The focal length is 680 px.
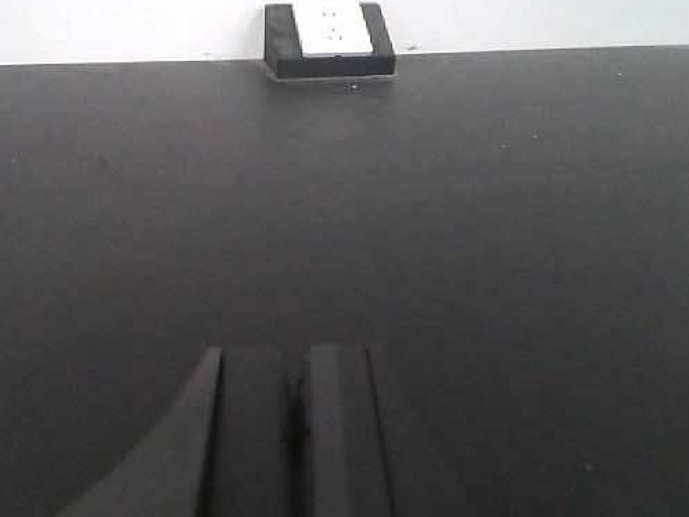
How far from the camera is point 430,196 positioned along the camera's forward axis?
53.4 cm

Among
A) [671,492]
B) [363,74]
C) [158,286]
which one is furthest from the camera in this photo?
[363,74]

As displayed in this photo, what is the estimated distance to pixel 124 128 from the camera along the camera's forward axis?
2.042 ft

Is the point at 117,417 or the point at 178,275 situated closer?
the point at 117,417

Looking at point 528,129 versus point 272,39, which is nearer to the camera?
point 528,129

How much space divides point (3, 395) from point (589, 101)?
640 millimetres

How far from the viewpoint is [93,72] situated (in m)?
0.75

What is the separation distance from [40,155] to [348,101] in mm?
310

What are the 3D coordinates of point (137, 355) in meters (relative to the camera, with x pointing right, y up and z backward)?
(-0.107, -0.050, -0.353)

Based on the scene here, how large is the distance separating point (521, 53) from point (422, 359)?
0.65 metres

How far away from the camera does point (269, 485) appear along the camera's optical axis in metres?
0.09

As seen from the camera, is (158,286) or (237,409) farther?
(158,286)

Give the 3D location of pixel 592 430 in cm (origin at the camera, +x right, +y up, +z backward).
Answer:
(11.3, -7.9, -33.4)

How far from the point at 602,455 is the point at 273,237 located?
0.24 meters

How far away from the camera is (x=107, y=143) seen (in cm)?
58.8

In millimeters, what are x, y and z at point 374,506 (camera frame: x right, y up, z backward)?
(3, -29, -83)

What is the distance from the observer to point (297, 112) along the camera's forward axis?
67.7cm

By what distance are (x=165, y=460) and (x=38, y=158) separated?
0.53m

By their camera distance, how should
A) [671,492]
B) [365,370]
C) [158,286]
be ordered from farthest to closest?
[158,286], [671,492], [365,370]

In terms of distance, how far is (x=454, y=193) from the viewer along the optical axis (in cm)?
54.1

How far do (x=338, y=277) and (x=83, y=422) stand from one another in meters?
0.17

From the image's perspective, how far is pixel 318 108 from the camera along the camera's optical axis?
2.269 feet

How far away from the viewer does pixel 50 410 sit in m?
0.32
